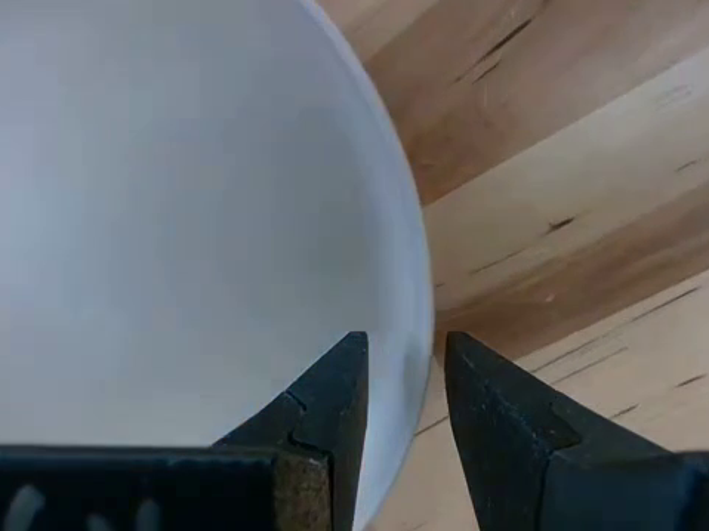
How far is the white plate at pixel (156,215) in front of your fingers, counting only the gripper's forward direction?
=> 2.2 centimeters.
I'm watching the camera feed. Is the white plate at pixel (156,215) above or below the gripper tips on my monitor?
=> Above.
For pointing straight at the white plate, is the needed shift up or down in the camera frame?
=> Up.
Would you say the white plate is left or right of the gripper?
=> Left.
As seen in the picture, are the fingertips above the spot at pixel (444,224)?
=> No.
